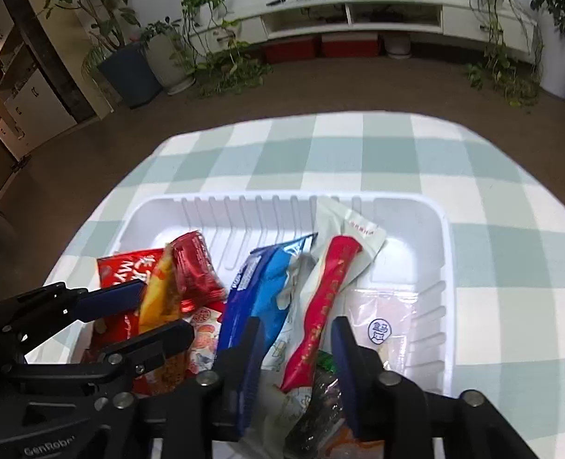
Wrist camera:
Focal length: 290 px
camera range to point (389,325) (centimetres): 16.2
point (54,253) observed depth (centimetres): 125.7
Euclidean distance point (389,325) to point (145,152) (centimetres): 163.5
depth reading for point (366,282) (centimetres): 18.4
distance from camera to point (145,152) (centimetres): 145.8
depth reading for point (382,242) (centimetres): 19.5
